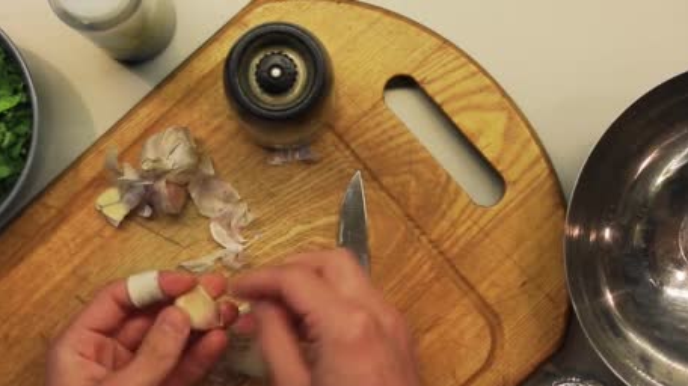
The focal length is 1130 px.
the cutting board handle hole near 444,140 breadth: 2.3cm
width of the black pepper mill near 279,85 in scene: 6.1cm
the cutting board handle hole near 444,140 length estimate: 10.2cm
